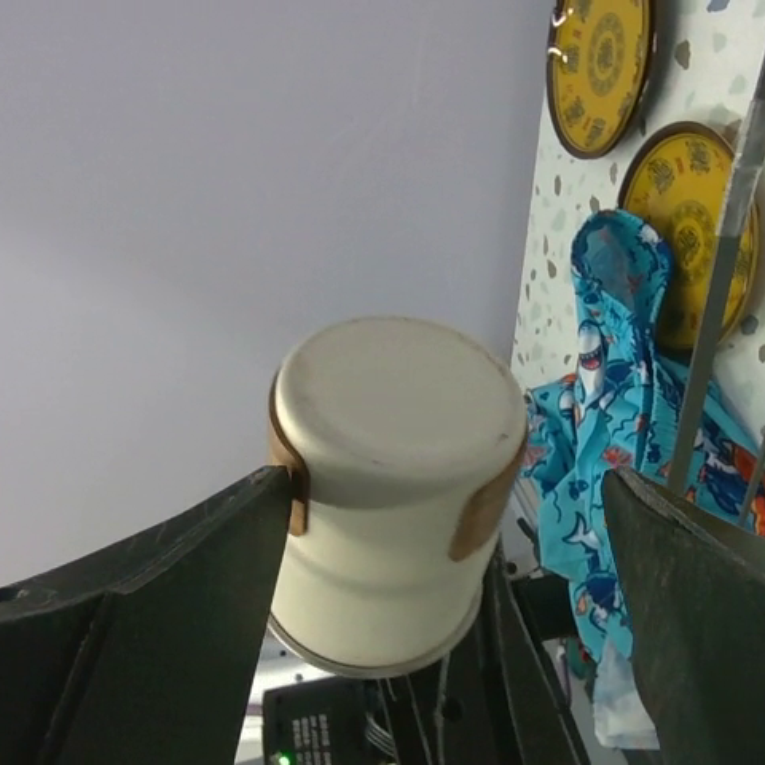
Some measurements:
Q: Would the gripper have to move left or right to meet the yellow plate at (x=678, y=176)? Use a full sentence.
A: Relative to the gripper, the yellow plate at (x=678, y=176) is on the right.
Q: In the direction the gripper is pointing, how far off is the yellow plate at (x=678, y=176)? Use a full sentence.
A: Depth-wise, along the approach, the yellow plate at (x=678, y=176) lies in front of the fingers by 295 millimetres.
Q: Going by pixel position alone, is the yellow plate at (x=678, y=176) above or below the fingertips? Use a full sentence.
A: In the photo, the yellow plate at (x=678, y=176) is above the fingertips.
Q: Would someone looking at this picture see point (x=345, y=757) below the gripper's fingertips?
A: Yes.
